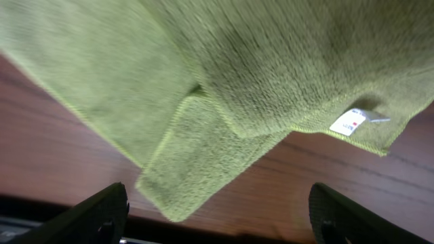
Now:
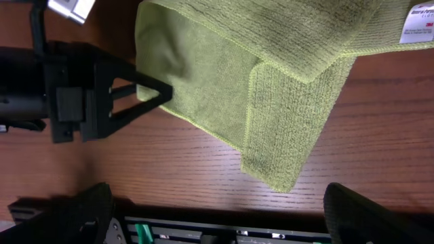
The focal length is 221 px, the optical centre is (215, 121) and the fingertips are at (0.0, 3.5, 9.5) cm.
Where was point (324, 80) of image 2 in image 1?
[258, 139]
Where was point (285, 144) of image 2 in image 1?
[195, 185]
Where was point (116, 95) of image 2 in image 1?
out of view
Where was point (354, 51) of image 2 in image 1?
[298, 127]
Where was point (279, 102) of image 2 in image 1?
[204, 139]
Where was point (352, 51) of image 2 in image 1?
[296, 127]
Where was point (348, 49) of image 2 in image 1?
[295, 125]
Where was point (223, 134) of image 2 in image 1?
[125, 144]
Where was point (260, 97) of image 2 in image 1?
[186, 127]
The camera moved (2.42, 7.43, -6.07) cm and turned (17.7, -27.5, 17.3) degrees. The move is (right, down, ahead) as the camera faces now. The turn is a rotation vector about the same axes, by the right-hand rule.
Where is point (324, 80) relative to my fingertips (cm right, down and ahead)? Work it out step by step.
Same point in image 1: (258, 139)
Lens distortion: small
With the camera's turn undone = (258, 139) rotated by (-17.7, 27.5, -17.3) degrees = (418, 188)
Disparity in y = 188 - 80 = 108 px
Pixels from centre = 188 - 121 = 67 px
Depth = (focal length * move down - pixels from centre * move ahead) / disparity = (221 * 7.43 - 67 * (-6.07)) / 108 = (1642.03 - (-406.69)) / 108 = 2048.72 / 108 = 19.0 cm
Right of the camera = (x - centre x) * depth / focal length = (324 - 215) * 19.0 / 221 = 9.4 cm
Down from the camera = (y - centre y) * depth / focal length = (80 - 121) * 19.0 / 221 = -3.5 cm
From the fingertips = (right, down, depth) - fingertips = (9.4, -3.5, 19.0) - (0.0, 3.5, 9.5) = (9.4, -7.0, 9.5) cm
Would closing now pinch that exact spot? no
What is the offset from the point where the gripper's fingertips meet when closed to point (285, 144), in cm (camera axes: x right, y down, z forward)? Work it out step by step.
Same point in image 1: (195, 185)
Lens distortion: small
With the camera's turn undone = (195, 185) rotated by (-17.7, 27.5, -17.3) degrees = (351, 267)
Disparity in y = 267 - 144 = 123 px
Pixels from centre = 267 - 121 = 146 px
Depth = (focal length * move down - pixels from centre * move ahead) / disparity = (221 * 7.43 - 146 * (-6.07)) / 123 = (1642.03 - (-886.22)) / 123 = 2528.25 / 123 = 20.6 cm
Right of the camera = (x - centre x) * depth / focal length = (285 - 215) * 20.6 / 221 = 6.5 cm
Down from the camera = (y - centre y) * depth / focal length = (144 - 121) * 20.6 / 221 = 2.1 cm
From the fingertips = (right, down, depth) - fingertips = (6.5, 2.1, 20.6) - (0.0, 3.5, 9.5) = (6.5, -1.4, 11.1) cm
Would closing now pinch that exact spot? no
